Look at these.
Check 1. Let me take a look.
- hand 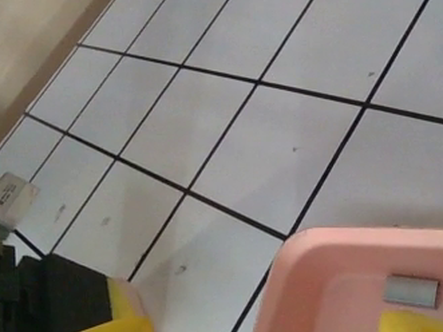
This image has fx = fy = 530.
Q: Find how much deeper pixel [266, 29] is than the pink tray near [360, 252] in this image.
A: 0.180 m
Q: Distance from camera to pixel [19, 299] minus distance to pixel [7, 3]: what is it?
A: -0.375 m
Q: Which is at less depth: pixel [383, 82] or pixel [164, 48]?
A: pixel [383, 82]
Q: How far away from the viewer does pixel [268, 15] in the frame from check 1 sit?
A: 0.444 m
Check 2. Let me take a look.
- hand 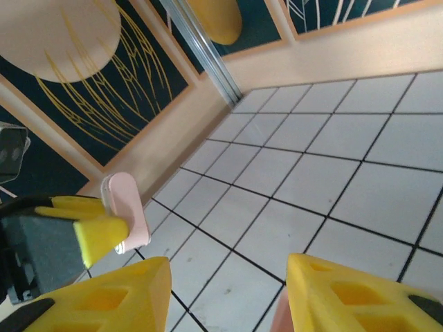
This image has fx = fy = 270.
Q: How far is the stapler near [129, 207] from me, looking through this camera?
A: 0.221 m
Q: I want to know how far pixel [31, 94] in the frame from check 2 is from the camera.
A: 0.542 m
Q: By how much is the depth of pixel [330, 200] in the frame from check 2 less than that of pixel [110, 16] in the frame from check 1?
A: 0.253 m
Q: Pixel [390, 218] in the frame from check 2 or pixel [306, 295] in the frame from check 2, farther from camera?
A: pixel [390, 218] in the frame from check 2
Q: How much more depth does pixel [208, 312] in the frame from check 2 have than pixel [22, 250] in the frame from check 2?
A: 0.160 m
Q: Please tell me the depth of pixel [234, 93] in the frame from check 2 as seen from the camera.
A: 0.804 m
